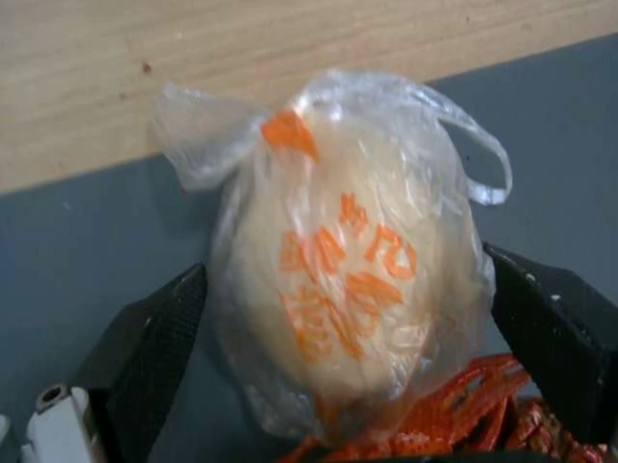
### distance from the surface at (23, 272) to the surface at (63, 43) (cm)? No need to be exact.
12 centimeters

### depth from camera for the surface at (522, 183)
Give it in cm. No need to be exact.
16 centimeters

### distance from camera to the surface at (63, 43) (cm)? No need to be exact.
19 centimeters

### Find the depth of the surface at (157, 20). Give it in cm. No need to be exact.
21 centimeters

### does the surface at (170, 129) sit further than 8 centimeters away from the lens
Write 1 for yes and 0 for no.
1

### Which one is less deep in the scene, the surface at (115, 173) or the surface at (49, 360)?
the surface at (49, 360)

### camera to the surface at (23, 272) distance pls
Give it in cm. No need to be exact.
14 centimeters

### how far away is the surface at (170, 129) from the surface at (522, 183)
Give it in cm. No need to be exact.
19 centimeters

